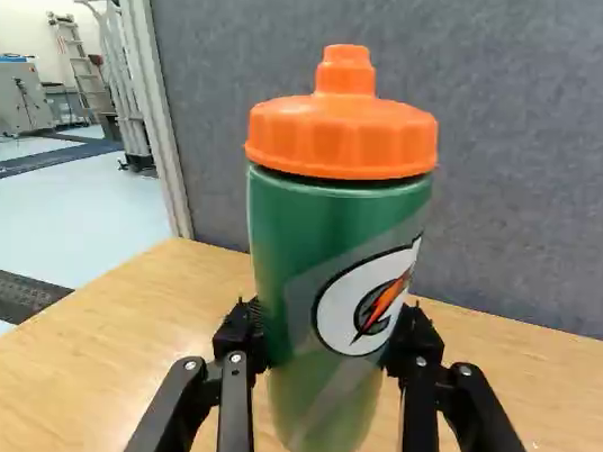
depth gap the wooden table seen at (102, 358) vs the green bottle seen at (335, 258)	0.258 meters
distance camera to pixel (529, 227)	0.363 meters
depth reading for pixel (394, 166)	0.078 meters
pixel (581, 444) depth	0.236 meters
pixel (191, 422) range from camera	0.111 meters
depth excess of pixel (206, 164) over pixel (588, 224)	0.199 meters
